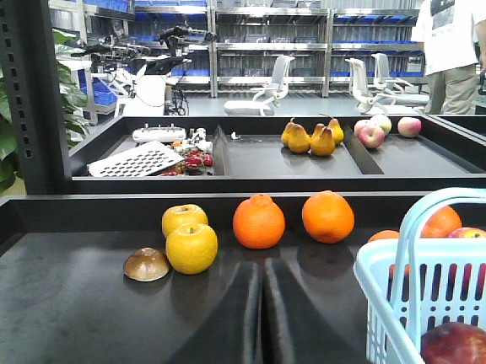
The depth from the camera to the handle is 30.7 cm.
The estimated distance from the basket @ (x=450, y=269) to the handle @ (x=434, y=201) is 17.8 cm.
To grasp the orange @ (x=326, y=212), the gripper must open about 8.7 cm.
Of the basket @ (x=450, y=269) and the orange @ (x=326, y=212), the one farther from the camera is the orange.
